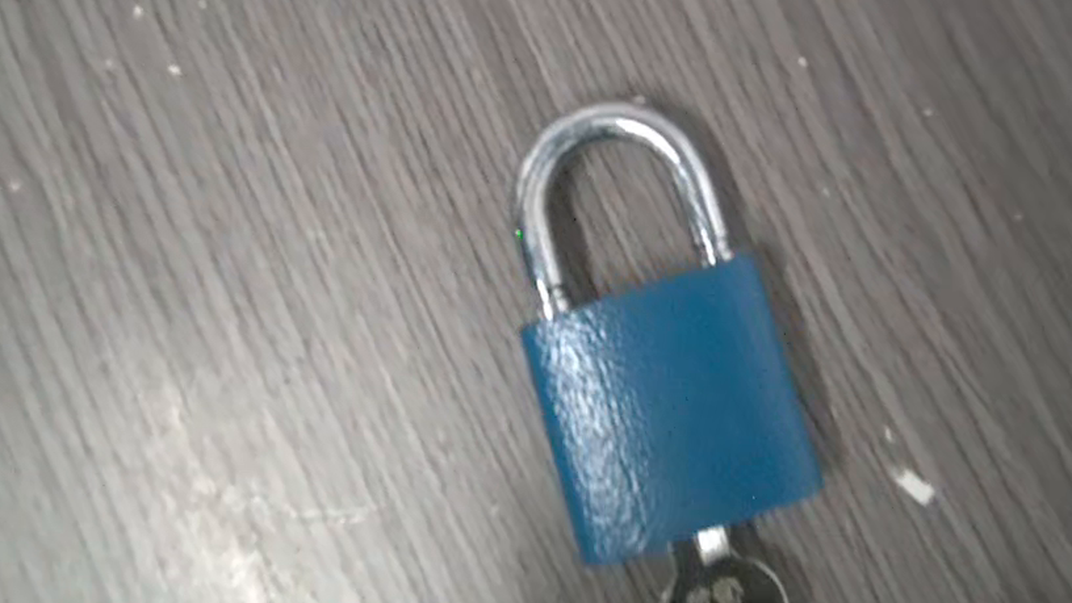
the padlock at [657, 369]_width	0.036 m
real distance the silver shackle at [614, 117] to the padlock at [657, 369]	0.040 m
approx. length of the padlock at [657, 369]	0.064 m
